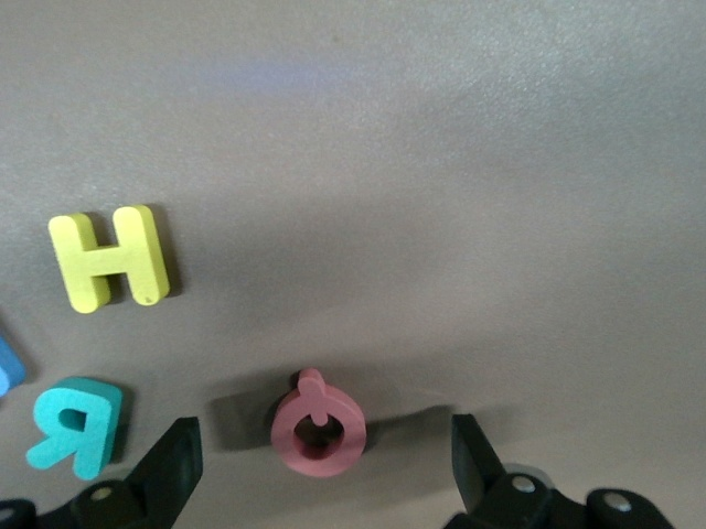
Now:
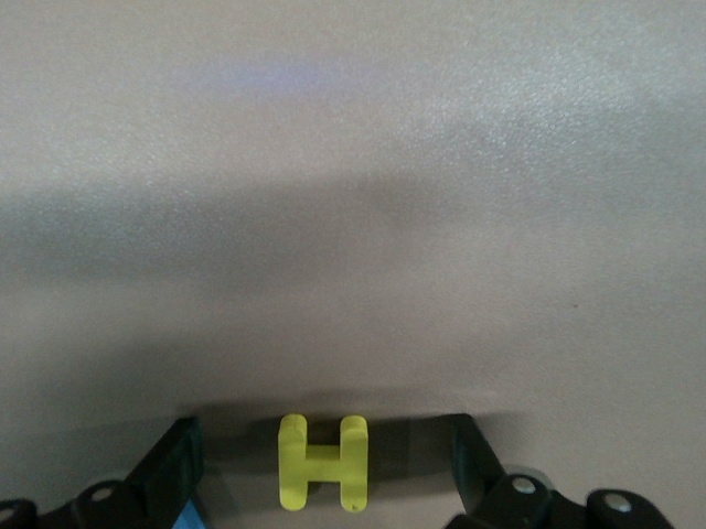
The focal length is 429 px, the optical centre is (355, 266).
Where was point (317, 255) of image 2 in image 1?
[49, 22]
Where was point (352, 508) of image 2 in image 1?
[146, 301]
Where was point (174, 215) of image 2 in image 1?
out of view
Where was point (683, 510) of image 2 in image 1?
[504, 262]
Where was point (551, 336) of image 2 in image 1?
[317, 79]
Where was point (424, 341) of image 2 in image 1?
[185, 105]
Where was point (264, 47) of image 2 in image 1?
out of view
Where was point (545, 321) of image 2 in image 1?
[306, 62]
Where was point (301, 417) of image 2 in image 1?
[82, 214]
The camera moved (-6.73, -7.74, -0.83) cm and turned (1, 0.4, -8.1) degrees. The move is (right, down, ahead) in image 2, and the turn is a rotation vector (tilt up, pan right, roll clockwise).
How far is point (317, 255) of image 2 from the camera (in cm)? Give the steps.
In image 1: (49, 22)
Lens distortion: small
With the camera's turn undone = (49, 22) rotated by (-1, -0.4, 8.1) degrees = (85, -10)
Shift in y = -10 − 255 = -265 px
Pixels from centre = -10 − 266 = -276 px
Depth = (focal length × move down − pixels from centre × move ahead) ÷ shift = (429 × (-7.74) − (-276) × (-0.83)) ÷ (-265) = (-3320.46 − 229.08) ÷ (-265) = -3549.54 ÷ (-265) = 13.4 cm
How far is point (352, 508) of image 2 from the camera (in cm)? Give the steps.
In image 1: (146, 301)
Lens distortion: small
With the camera's turn undone = (146, 301) rotated by (-1, -0.4, 8.1) degrees = (139, 278)
Shift in y = 278 − 508 = -230 px
Pixels from centre = 278 − 266 = 12 px
Depth = (focal length × move down − pixels from centre × move ahead) ÷ shift = (429 × (-7.74) − 12 × (-0.83)) ÷ (-230) = (-3320.46 − (-9.96)) ÷ (-230) = -3310.5 ÷ (-230) = 14.4 cm
